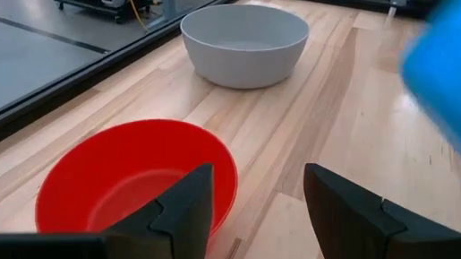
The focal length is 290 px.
The red bowl near <125, 165> is positioned to the gripper's left.
The forward distance from the fingertips along the tool axis to the grey bowl near <244, 38> is 39.4 cm.
The forward offset of the red bowl near <125, 165> from the gripper's fingertips along the gripper's pointing direction is 10.7 cm.
Judging by the wrist camera, the tool tip reaches alignment with the grey bowl near <244, 38> by moving up.
